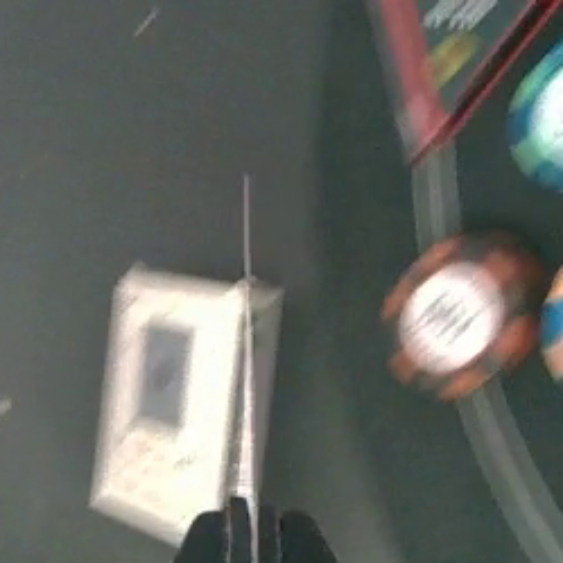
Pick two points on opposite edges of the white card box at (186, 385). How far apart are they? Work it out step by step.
True size: about 9.4 cm
Edges: (166, 540), (201, 280)
Size in the image = sqrt((201 - 166)^2 + (540 - 280)^2) = 262 px
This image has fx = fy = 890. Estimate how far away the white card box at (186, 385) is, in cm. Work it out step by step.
Depth = focal length * true size / size in the image = 890 * 9.4 / 262 = 31.9 cm
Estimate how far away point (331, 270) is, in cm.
29.7
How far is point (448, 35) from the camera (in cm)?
26.4
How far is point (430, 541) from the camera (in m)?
0.262
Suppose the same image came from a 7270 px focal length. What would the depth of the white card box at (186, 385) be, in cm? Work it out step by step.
Depth = focal length * true size / size in the image = 7270 * 9.4 / 262 = 260.8 cm
